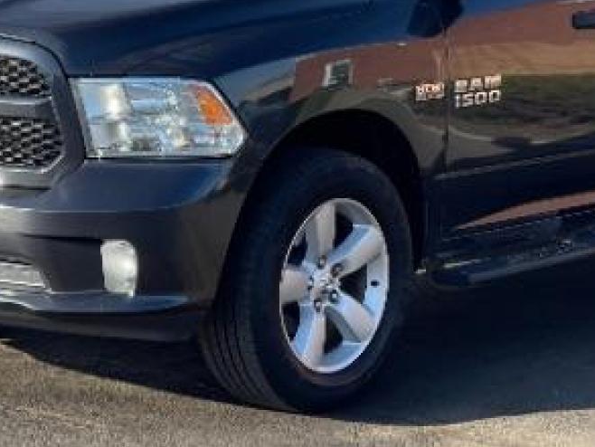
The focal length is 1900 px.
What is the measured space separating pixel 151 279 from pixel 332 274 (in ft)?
2.50

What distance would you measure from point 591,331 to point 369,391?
1.42 meters

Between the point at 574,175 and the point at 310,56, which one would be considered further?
the point at 574,175

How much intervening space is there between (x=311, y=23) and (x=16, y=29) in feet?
3.08

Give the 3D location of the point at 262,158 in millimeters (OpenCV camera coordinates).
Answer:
(-106, -197, 5797)

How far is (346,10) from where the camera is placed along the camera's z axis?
20.1 feet

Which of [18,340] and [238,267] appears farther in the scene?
[18,340]

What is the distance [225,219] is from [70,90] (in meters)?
0.60

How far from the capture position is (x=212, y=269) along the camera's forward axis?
5.67 metres

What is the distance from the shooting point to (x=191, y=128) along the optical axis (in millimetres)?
5663

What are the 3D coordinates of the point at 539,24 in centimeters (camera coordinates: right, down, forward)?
(87, -71, 677)

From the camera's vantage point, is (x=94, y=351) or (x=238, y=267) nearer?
(x=238, y=267)

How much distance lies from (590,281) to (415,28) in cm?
254

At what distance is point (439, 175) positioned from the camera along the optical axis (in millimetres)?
6457

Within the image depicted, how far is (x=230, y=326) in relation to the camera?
5.85 metres

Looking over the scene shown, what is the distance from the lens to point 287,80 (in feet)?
19.2

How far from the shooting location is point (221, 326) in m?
5.87

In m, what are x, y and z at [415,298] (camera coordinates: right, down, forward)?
(0.50, 0.32, 8.05)

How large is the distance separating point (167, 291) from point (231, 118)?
0.55m

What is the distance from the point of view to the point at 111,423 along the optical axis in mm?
6012

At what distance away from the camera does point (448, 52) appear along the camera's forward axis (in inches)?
252
